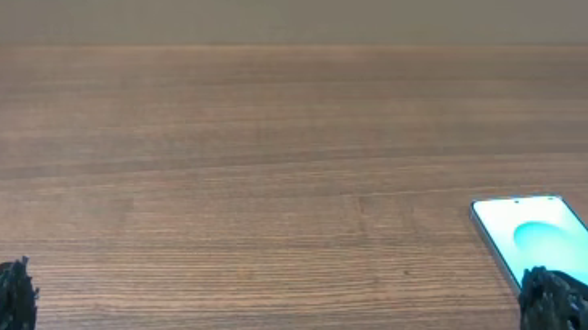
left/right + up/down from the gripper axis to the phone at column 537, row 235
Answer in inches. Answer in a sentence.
The alignment correction needed for the phone at column 537, row 235 in the end effector's frame is 6 inches right and 6 inches down.

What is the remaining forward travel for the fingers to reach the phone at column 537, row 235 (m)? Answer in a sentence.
The remaining forward travel before the fingers are even with the phone at column 537, row 235 is 0.20 meters.

